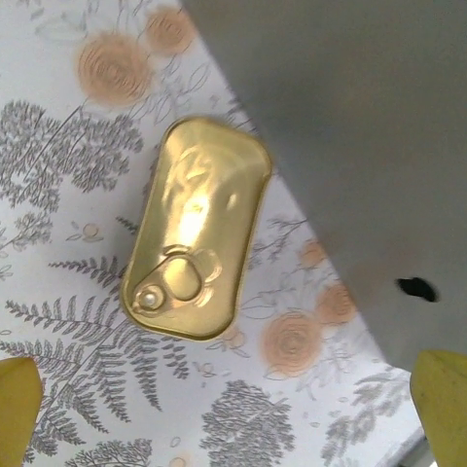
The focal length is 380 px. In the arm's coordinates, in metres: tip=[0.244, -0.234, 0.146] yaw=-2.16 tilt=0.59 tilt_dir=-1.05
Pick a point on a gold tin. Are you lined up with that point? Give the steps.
Gold tin: at (181, 284)
Spot straight below the gripper: (173, 324)
Offset right in the image ≈ 0.004 m
Offset up in the image ≈ 0.018 m
Image right, in the arm's axes = (cos(yaw), sin(yaw)) = (cos(-2.16), sin(-2.16)) = (-0.556, -0.831)
Image up, in the arm's axes = (-sin(yaw), cos(yaw)) = (0.831, -0.556)
Move = offset right × image right + offset up × image up = 0.004 × (-0.556, -0.831) + 0.018 × (0.831, -0.556) = (0.013, -0.013) m
Target = tip + move = (0.244, -0.234) + (0.013, -0.013) = (0.257, -0.247) m
Length of the move = √(0.013² + (-0.013)²) = 0.018 m
Lined up (within 0.02 m)? 0.018 < 0.02, so yes
